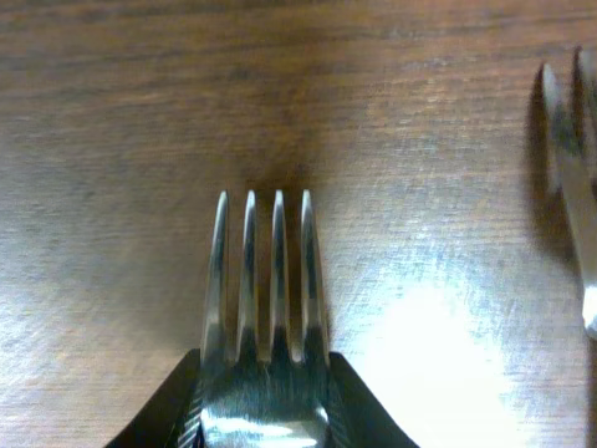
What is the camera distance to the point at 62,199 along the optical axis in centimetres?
8.4

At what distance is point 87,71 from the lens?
2.91 inches

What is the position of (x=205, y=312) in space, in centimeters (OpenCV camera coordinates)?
(-2.1, 2.0, 9.0)

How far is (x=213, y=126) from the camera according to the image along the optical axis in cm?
7.9

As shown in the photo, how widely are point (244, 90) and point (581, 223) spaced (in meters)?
0.07

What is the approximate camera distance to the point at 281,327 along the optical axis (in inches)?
3.36

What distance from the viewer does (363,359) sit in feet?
0.34

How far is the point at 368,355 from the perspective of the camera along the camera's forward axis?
0.10 metres

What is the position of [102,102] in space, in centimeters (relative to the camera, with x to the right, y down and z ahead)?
(-3.9, -2.4, 7.6)

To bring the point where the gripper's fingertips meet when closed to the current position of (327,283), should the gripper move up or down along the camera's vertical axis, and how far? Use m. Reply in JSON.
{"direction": "up", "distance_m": 0.021}

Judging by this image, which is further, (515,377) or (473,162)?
(515,377)

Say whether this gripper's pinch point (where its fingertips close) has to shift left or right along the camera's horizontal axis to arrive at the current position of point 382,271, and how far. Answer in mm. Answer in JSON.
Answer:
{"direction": "right", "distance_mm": 28}

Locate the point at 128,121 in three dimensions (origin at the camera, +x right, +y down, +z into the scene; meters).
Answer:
(-0.034, -0.021, 0.078)

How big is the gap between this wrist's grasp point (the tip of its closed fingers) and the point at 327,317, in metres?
0.02

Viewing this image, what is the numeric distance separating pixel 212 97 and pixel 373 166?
0.04 metres

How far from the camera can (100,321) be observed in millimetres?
96

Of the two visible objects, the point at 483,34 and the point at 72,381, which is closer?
the point at 483,34

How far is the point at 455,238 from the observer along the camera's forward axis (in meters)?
0.09

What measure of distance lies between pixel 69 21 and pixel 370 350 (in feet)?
0.32

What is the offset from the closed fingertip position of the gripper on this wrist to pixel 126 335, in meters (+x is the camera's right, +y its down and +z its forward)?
(-0.034, -0.006, 0.004)

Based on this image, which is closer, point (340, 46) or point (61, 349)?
point (340, 46)

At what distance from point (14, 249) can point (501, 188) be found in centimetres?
10.8

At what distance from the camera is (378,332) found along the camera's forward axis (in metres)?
0.10

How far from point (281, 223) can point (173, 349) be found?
4.5cm
